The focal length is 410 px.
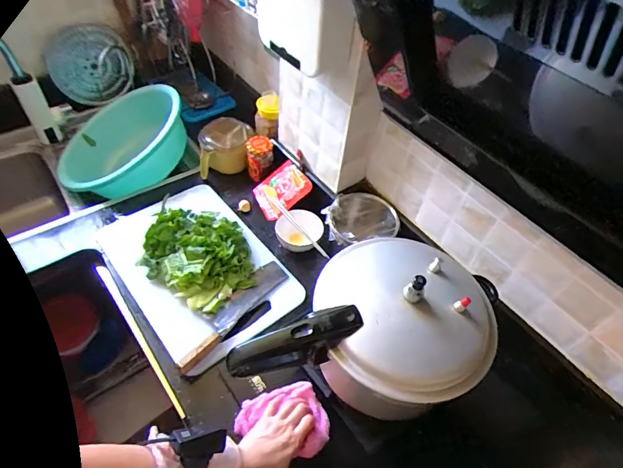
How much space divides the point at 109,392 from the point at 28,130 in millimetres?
857

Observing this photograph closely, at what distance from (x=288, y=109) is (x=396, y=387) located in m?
0.689

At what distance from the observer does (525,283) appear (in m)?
0.746

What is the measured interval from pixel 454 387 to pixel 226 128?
84.8 centimetres

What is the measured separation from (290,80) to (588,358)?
0.784 meters

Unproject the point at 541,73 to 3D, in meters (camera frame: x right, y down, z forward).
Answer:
(0.363, -0.252, 0.642)

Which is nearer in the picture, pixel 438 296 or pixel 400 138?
pixel 438 296

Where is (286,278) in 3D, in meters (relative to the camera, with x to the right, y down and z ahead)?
(-0.054, 0.098, 0.889)

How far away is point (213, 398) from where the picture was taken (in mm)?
742

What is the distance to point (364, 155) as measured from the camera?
2.992 ft

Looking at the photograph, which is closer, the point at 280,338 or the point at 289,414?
the point at 280,338

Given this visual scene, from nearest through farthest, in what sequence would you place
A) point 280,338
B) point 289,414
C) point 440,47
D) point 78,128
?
point 280,338, point 289,414, point 440,47, point 78,128

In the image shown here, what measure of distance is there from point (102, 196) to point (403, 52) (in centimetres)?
83.4

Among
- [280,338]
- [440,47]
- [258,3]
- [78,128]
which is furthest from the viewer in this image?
[78,128]

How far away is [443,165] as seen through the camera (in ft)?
2.652

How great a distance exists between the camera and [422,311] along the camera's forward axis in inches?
22.61

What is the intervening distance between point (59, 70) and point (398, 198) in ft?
3.135

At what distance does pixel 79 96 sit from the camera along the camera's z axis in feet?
3.803

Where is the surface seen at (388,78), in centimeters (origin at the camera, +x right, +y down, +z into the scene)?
(19.2, -38.7, 101.5)

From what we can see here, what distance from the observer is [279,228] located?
947 millimetres

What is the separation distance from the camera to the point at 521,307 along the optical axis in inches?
30.39

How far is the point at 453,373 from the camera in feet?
1.763

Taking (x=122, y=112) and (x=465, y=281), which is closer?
(x=465, y=281)
